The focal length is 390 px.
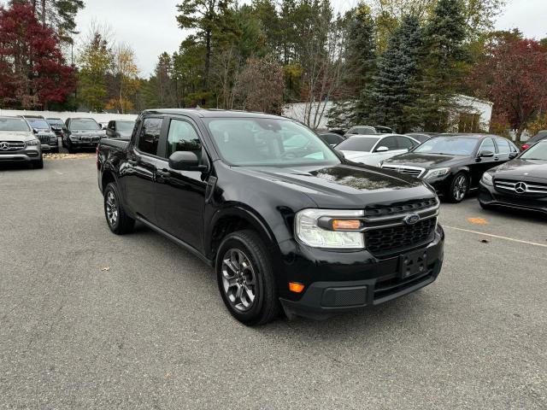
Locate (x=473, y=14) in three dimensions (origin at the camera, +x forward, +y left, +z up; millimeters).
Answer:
(42062, -21740, 20809)

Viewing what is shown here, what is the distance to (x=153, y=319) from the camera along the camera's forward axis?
324 cm

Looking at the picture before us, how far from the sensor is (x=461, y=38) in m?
28.7

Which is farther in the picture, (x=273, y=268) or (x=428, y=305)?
(x=428, y=305)

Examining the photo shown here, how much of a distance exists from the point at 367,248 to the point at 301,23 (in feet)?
166

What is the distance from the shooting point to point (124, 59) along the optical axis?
42062 millimetres

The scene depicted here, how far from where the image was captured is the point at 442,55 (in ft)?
94.1

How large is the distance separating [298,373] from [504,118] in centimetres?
3656

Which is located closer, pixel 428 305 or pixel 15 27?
pixel 428 305

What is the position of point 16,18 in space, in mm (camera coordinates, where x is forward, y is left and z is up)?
(29516, 19633, 14275)

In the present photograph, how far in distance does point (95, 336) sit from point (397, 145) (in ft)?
36.1

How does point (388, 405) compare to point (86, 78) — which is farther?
point (86, 78)

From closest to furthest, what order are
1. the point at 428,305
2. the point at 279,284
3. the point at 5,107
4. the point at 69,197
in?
the point at 279,284 → the point at 428,305 → the point at 69,197 → the point at 5,107

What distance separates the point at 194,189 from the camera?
3619mm

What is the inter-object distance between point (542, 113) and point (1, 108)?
4387 cm

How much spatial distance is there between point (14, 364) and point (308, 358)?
77.8 inches

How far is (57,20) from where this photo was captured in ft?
128

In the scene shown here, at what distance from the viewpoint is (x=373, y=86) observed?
3055 cm

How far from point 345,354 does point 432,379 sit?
580 millimetres

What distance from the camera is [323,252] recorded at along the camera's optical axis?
8.64ft

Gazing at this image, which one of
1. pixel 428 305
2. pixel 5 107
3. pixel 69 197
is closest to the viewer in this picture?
pixel 428 305

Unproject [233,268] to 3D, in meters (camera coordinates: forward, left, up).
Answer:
(3.19, 0.33, -0.53)

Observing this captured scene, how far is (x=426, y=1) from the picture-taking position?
40.8 m
